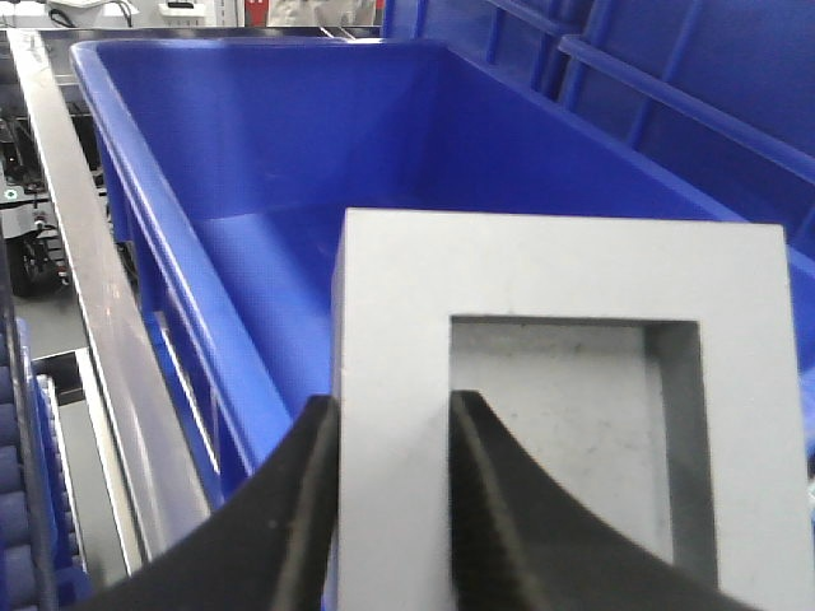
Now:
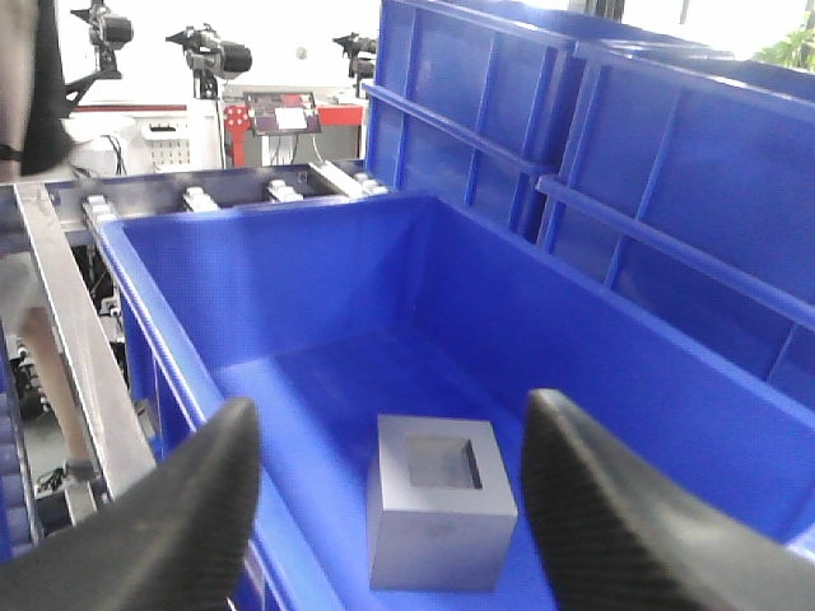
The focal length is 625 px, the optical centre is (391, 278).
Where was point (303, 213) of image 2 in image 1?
[298, 51]
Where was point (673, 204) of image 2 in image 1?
[706, 62]
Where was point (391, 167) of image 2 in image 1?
[408, 34]
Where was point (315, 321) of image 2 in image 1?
[310, 177]
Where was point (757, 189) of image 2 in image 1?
[800, 41]
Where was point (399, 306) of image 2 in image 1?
[401, 169]
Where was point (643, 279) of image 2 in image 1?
[665, 148]
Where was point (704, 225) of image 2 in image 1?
[738, 86]
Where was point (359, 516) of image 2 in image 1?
hidden
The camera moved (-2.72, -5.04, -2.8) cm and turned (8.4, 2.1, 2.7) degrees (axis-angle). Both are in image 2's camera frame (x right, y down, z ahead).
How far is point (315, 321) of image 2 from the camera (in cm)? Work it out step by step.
Match in image 1: (310, 177)
Lens distortion: small
Corrected for the turn = (310, 177) rotated by (-8.4, -2.1, -2.7) degrees = (285, 274)
Shift in y = 274 − 321 = -47 px
Pixels from centre = 274 − 278 = -4 px
Depth = (focal length × move down − pixels from centre × move ahead) ÷ shift = (625 × (-5.04) − (-4) × (-2.8)) ÷ (-47) = (-3150 − 11.2) ÷ (-47) = -3161.2 ÷ (-47) = 67.3 cm
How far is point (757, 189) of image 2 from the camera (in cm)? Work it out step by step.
Match in image 1: (800, 41)
Lens distortion: small
Corrected for the turn = (800, 41) rotated by (-8.4, -2.1, -2.7) degrees = (742, 128)
Shift in y = 128 − 189 = -61 px
Pixels from centre = 128 − 278 = -150 px
Depth = (focal length × move down − pixels from centre × move ahead) ÷ shift = (625 × (-5.04) − (-150) × (-2.8)) ÷ (-61) = (-3150 − 420) ÷ (-61) = -3570 ÷ (-61) = 58.5 cm
